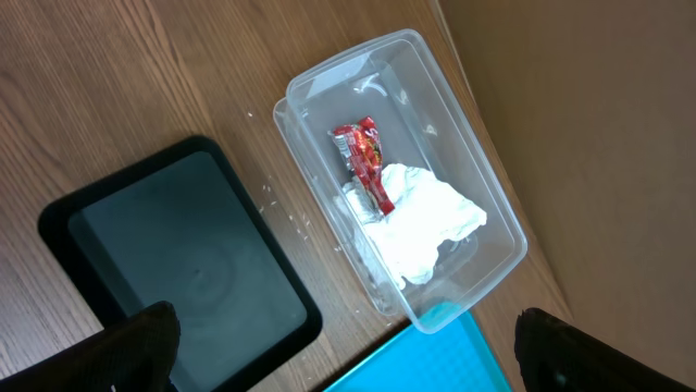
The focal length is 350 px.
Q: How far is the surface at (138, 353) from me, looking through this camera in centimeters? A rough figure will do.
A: 8 cm
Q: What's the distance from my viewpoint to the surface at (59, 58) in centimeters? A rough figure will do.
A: 38 cm
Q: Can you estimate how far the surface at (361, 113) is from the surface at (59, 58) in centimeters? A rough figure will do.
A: 36 cm
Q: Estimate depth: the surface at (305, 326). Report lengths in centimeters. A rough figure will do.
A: 44 cm
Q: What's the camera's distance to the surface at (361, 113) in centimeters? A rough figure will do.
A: 50 cm
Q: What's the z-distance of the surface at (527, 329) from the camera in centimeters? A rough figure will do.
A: 9 cm
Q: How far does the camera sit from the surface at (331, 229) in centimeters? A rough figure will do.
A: 47 cm
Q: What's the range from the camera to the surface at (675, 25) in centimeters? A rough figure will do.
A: 33 cm
